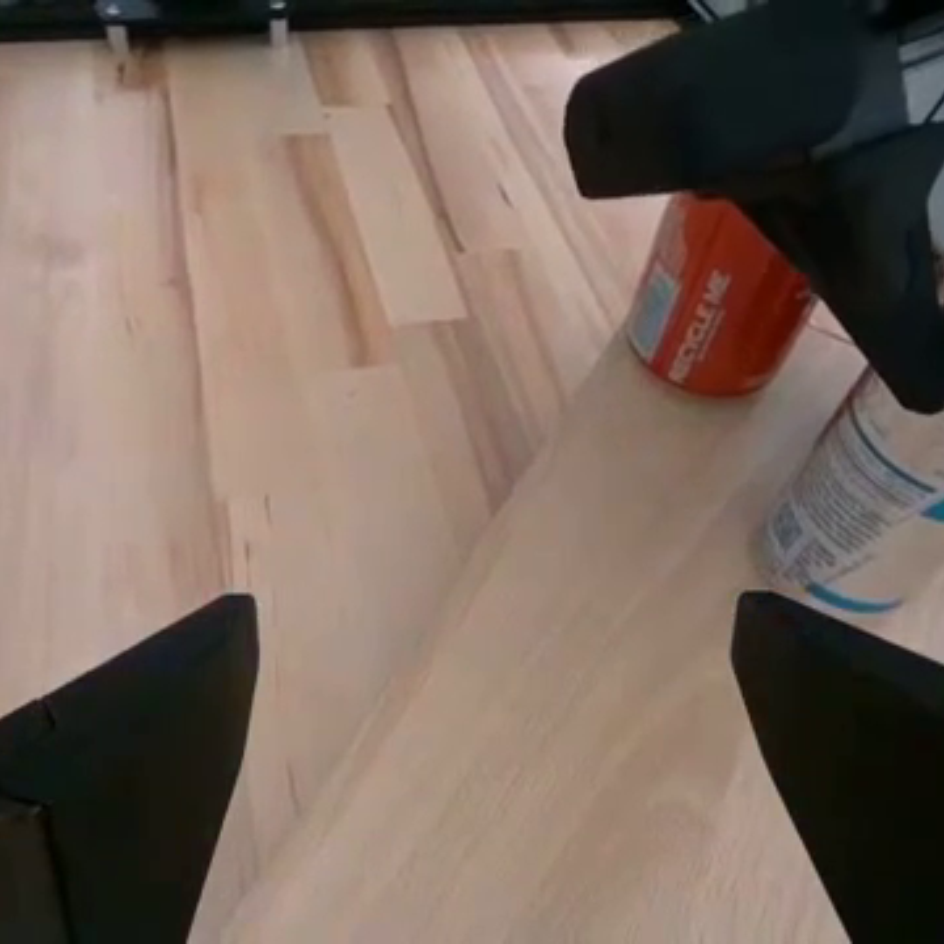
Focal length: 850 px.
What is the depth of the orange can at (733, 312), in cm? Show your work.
Actual size ~ 6.2 cm
Endpoints: (652, 266), (790, 345)
Apparent size = sqrt((790 - 652)**2 + (345 - 266)**2) = 159 px
Distance = focal length * actual size / apparent size = 850 * 6.2 / 159 = 33.1 cm
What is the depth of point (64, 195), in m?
0.471
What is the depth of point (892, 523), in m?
0.255
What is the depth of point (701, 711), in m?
0.265
